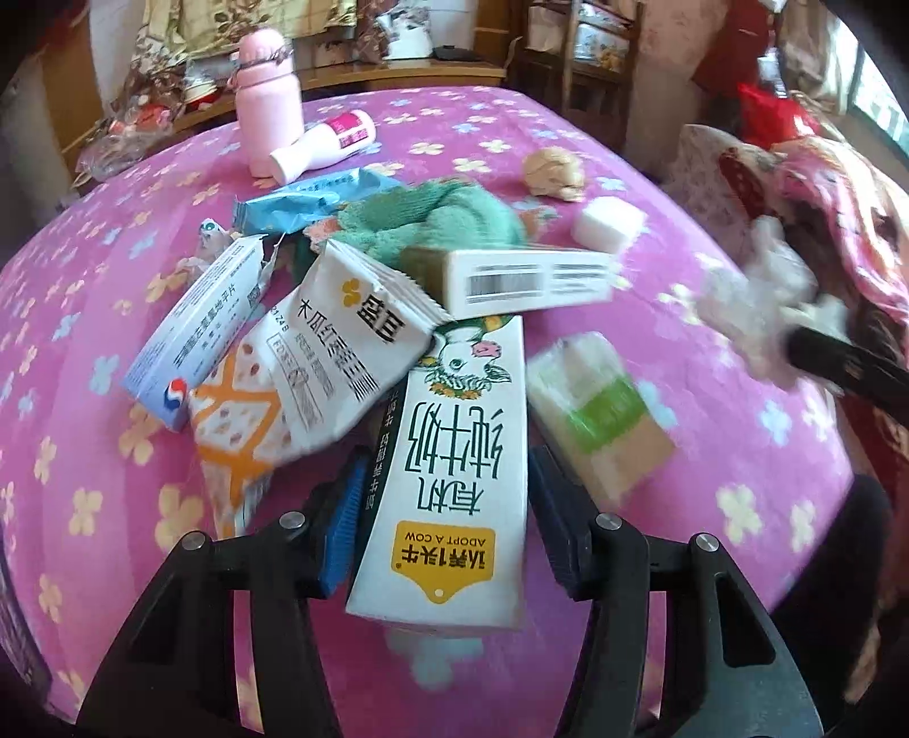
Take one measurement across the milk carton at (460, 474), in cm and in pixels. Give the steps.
Real size: about 4.6 cm
Endpoints: (371, 472), (526, 477)
Size in pixels = sqrt((526 - 371)^2 + (477 - 472)^2) = 155 px
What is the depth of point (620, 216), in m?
0.225
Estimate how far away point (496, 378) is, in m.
0.120
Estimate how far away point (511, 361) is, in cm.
12.4
